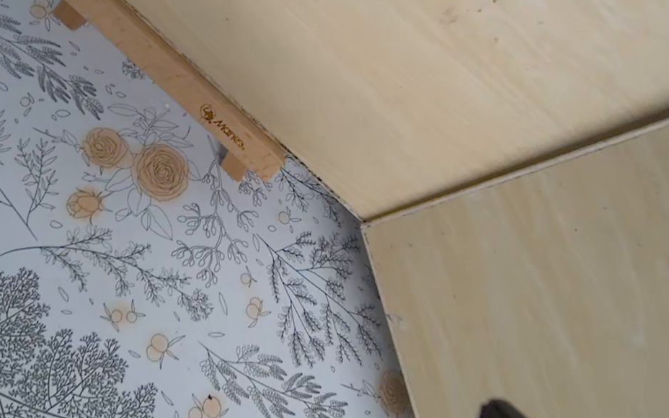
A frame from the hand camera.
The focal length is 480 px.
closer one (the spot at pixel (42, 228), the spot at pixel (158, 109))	The spot at pixel (42, 228)
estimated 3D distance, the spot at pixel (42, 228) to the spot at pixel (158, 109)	11.2 cm
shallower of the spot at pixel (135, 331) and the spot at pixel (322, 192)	The spot at pixel (135, 331)
